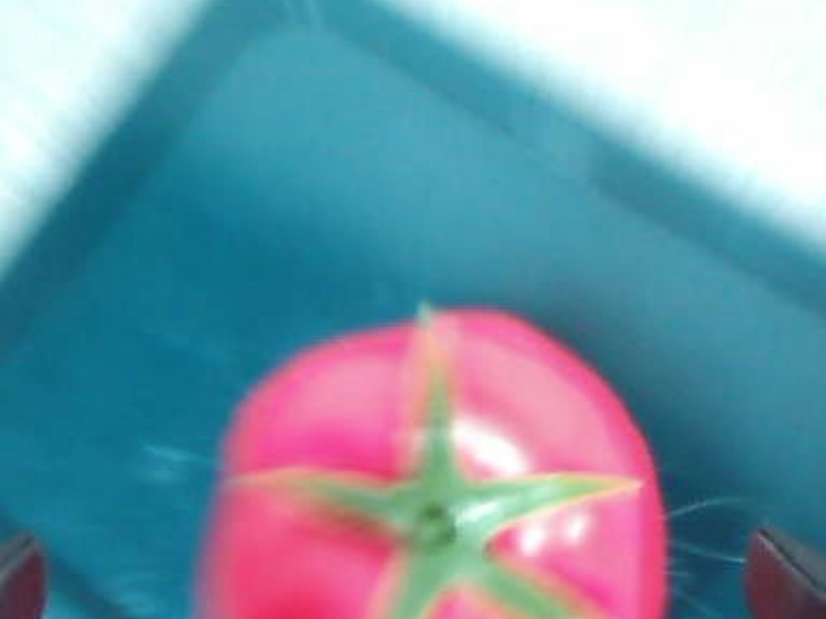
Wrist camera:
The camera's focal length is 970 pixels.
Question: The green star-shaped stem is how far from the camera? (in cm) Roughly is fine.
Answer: about 14 cm

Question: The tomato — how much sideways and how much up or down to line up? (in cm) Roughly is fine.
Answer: 0 cm right, 1 cm down

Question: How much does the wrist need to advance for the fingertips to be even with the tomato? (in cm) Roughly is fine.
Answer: about 1 cm

